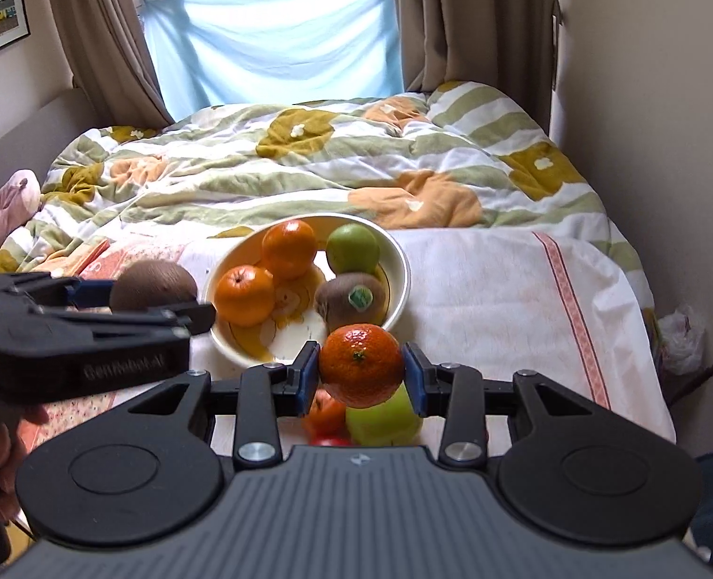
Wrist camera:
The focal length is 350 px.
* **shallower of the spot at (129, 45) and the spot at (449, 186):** The spot at (449, 186)
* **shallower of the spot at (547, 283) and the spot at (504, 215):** The spot at (547, 283)
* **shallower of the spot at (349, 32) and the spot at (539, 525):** The spot at (539, 525)
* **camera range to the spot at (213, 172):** 905 mm
